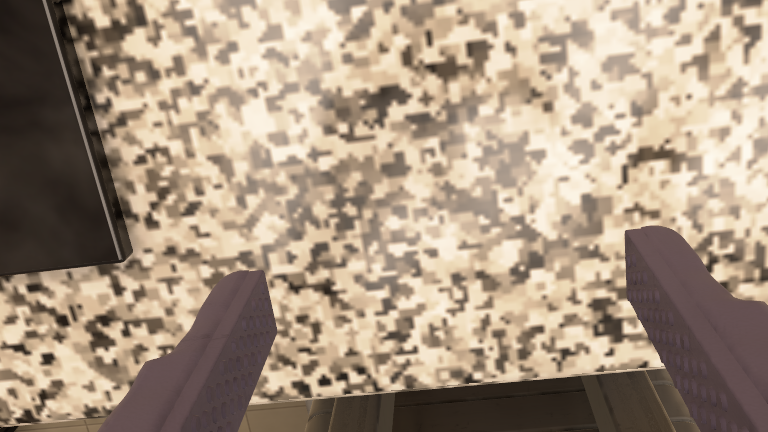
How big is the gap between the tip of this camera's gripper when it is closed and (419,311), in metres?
0.094

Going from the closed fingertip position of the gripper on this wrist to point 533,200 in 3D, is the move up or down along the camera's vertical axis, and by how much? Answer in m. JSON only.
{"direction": "up", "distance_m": 0.020}

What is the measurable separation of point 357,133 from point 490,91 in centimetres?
4.5

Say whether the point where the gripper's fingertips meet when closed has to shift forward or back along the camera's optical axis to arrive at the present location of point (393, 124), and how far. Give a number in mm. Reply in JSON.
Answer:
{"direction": "forward", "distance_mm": 69}

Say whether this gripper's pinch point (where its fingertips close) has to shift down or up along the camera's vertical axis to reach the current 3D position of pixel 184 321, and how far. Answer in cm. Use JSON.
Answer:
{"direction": "down", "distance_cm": 2.3}

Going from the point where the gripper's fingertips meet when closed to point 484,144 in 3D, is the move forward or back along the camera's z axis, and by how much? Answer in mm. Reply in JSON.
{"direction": "forward", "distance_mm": 69}

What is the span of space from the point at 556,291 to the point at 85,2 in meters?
0.181

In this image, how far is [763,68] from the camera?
22.3cm

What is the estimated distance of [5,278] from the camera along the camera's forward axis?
10.46 inches

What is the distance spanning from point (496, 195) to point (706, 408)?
0.439ft

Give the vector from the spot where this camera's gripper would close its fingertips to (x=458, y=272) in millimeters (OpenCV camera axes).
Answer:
(12, 4, 86)

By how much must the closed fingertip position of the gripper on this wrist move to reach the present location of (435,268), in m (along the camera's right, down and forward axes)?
(0.004, 0.003, 0.086)

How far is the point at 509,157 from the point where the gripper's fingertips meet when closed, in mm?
83

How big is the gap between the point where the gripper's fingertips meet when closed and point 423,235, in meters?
0.082

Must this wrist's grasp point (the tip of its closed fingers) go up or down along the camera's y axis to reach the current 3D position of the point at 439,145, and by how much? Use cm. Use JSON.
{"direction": "up", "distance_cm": 3.8}

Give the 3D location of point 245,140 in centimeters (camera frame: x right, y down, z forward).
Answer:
(-4.6, -2.5, 24.1)

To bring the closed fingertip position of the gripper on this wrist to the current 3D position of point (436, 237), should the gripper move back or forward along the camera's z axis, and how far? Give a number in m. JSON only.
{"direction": "forward", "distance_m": 0.082}

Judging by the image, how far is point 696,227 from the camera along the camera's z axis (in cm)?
24.2

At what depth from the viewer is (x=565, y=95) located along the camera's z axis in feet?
0.753

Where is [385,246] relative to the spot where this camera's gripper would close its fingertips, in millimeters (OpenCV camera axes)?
(-13, -5, 84)
